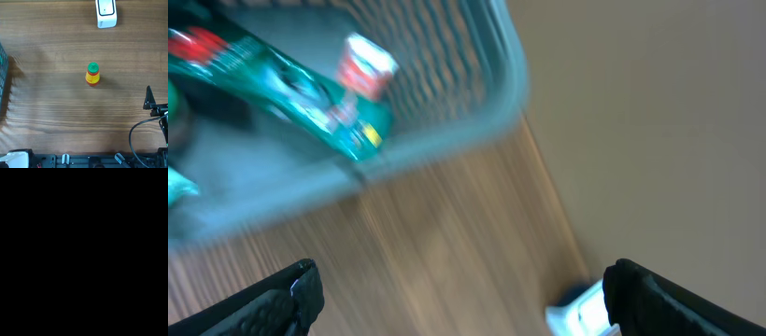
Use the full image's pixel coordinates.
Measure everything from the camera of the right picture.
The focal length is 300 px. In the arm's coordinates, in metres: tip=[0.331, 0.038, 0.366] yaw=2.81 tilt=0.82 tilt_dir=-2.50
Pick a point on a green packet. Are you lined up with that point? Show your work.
Green packet: pixel (309, 104)
Spot straight below the gripper: (323, 236)
Gap right in the picture ≈ -0.039 m
Gap up in the picture ≈ 0.162 m
Picture right, in the arm's axes = (cos(yaw), sin(yaw)) = (cos(2.81), sin(2.81)) = (-0.946, 0.326)
Picture up, in the arm's axes = (-sin(yaw), cos(yaw)) = (-0.326, -0.946)
Move = gap right × picture right + gap up × picture up = -0.039 × (-0.946, 0.326) + 0.162 × (-0.326, -0.946) = (-0.016, -0.166) m
New position = tip + move = (0.331, 0.038) + (-0.016, -0.166) = (0.315, -0.128) m
Distance to move = √((-0.016)² + (-0.166)²) = 0.167 m
Lined up (within 0.02 m)? 0.167 ≥ 0.02, so no
